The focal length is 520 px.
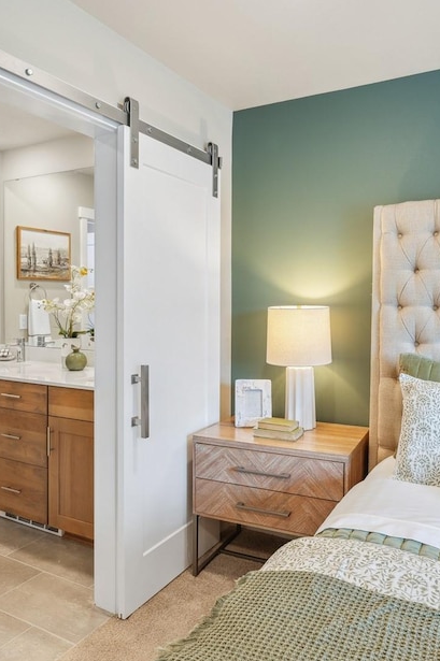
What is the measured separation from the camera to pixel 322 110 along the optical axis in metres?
2.78

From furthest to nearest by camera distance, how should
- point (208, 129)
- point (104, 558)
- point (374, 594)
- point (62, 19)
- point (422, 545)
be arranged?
1. point (208, 129)
2. point (104, 558)
3. point (62, 19)
4. point (422, 545)
5. point (374, 594)

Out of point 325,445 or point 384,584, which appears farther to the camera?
point 325,445

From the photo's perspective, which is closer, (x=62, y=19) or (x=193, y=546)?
(x=62, y=19)

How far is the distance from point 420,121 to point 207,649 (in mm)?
2451

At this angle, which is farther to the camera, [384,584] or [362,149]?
[362,149]

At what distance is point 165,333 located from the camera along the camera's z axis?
251cm

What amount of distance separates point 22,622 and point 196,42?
2.66 metres

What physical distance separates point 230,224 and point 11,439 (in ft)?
6.09

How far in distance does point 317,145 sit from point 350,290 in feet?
2.73

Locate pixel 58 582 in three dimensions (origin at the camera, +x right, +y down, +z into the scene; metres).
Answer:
(-0.80, 1.25, 2.68)

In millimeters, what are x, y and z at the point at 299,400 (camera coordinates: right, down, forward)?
(415, 357, 2666)

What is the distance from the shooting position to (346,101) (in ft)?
8.86

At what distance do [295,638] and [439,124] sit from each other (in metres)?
2.35

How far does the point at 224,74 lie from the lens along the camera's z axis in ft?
8.46

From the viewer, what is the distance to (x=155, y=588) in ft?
8.31

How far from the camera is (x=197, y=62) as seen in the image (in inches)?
96.8

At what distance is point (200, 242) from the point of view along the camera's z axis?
109 inches

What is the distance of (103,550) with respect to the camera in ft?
7.84

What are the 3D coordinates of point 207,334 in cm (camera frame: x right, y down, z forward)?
(-7, 2, 287)

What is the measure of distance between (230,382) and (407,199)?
146 centimetres

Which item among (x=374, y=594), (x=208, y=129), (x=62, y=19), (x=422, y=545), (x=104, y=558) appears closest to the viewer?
(x=374, y=594)

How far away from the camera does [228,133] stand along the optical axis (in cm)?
306
